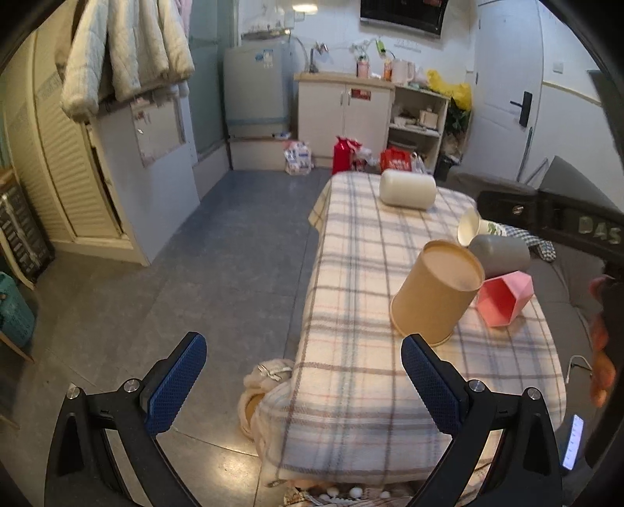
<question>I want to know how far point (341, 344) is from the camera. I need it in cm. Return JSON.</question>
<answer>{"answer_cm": 23.4}</answer>
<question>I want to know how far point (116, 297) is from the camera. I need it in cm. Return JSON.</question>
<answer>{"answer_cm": 87.3}</answer>
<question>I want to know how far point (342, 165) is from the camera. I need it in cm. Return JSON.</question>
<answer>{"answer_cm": 152.8}</answer>
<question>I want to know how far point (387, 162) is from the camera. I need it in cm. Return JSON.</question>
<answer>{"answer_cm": 159.5}</answer>
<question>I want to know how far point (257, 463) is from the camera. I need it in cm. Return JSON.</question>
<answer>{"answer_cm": 48.7}</answer>
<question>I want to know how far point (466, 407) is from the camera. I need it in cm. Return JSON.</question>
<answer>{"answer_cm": 5.4}</answer>
